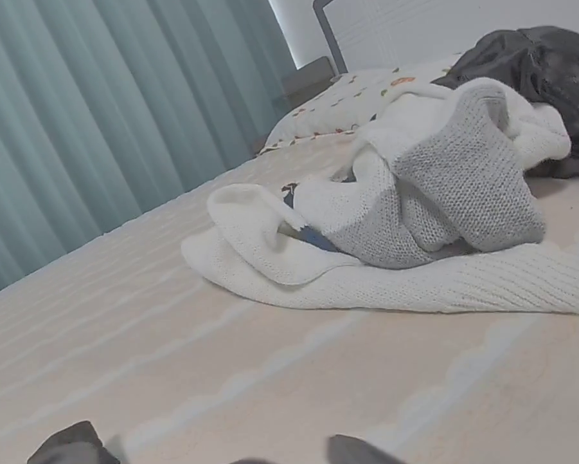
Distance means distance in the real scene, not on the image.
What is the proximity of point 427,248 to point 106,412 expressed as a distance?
0.222m

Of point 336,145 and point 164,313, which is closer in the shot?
point 164,313

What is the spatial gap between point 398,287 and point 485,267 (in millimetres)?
49

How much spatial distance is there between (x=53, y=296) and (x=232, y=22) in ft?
4.633

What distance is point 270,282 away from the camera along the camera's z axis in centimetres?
23.9

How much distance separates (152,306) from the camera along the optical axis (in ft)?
0.984

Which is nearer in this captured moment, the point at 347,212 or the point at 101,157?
the point at 347,212

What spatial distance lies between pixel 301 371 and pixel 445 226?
11.3 cm

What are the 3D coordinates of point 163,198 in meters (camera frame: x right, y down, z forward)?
(-0.520, -0.149, 1.333)

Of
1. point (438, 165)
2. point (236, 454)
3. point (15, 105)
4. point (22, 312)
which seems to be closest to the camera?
point (236, 454)

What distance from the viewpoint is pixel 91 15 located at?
3.527 ft

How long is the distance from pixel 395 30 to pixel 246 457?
3.743 feet

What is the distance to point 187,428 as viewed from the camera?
5.76 inches

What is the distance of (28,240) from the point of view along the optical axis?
1.080 m

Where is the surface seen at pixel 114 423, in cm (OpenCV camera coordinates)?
(-10.0, 11.4, 15.9)

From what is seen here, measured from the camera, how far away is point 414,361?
0.153m

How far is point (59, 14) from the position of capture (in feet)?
3.316

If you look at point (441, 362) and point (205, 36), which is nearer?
point (441, 362)

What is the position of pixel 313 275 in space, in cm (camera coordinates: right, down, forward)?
(1.6, 2.9, 22.7)

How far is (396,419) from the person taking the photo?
4.99 inches

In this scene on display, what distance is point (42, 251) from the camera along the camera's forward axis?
1.114 meters

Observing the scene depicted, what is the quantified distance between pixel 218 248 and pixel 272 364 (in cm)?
11.3

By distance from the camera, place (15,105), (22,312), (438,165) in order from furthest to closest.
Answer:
(15,105) → (22,312) → (438,165)
